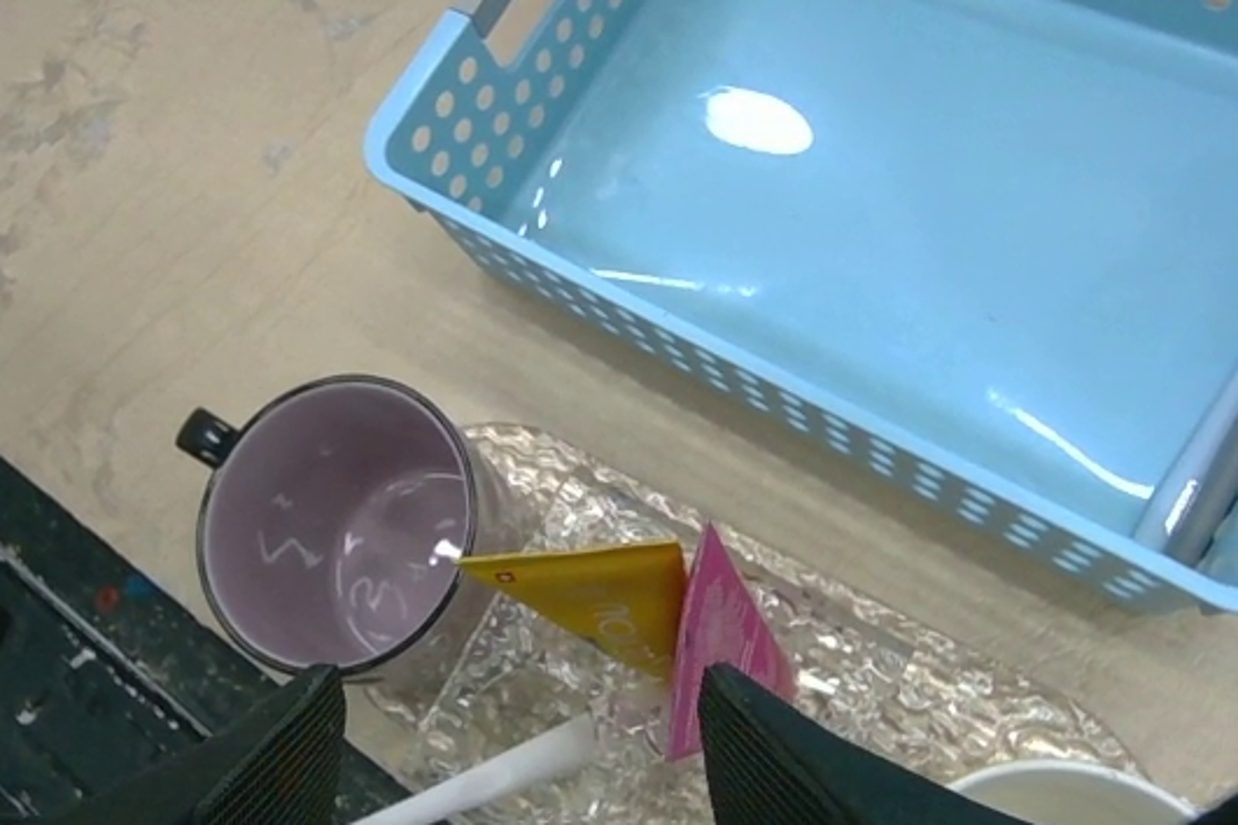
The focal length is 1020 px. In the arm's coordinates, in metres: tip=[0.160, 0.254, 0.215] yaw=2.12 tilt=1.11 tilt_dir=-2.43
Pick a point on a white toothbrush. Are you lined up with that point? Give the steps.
White toothbrush: pixel (558, 753)
Going straight down, the gripper lands at: (716, 747)
Offset right in the image ≈ -0.031 m
Offset up in the image ≈ -0.005 m
Image right, in the arm's axes = (cos(yaw), sin(yaw)) = (cos(2.12), sin(2.12)) = (-0.522, 0.853)
Image up, in the arm's axes = (-sin(yaw), cos(yaw)) = (-0.853, -0.522)
Move = offset right × image right + offset up × image up = -0.031 × (-0.522, 0.853) + (-0.005) × (-0.853, -0.522) = (0.020, -0.024) m
Target = tip + move = (0.160, 0.254) + (0.020, -0.024) = (0.180, 0.230) m
Length of the move = √(0.020² + (-0.024)²) = 0.031 m
Lined up (within 0.02 m)? 0.031 ≥ 0.02, so no
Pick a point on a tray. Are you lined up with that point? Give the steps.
Tray: pixel (915, 131)
Going straight down, the gripper lands at: (716, 747)
Offset right in the image ≈ 0.089 m
Offset up in the image ≈ 0.214 m
Image right, in the arm's axes = (cos(yaw), sin(yaw)) = (cos(2.12), sin(2.12)) = (-0.522, 0.853)
Image up, in the arm's axes = (-sin(yaw), cos(yaw)) = (-0.853, -0.522)
Move = offset right × image right + offset up × image up = 0.089 × (-0.522, 0.853) + 0.214 × (-0.853, -0.522) = (-0.229, -0.036) m
Target = tip + move = (0.160, 0.254) + (-0.229, -0.036) = (-0.069, 0.218) m
Length of the move = √((-0.229)² + (-0.036)²) = 0.232 m
Lined up (within 0.02 m)? 0.232 ≥ 0.02, so no
